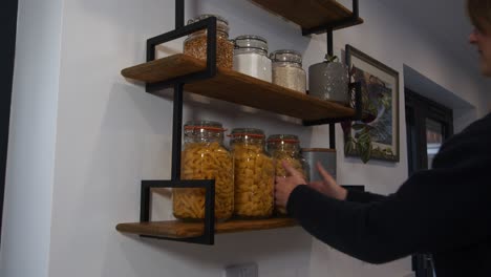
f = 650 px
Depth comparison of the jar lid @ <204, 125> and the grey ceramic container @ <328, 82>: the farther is the grey ceramic container.
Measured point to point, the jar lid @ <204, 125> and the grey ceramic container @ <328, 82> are 0.54 metres apart.
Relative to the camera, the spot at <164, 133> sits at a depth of 1.76 metres.
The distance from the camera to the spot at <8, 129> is 1.63 metres.
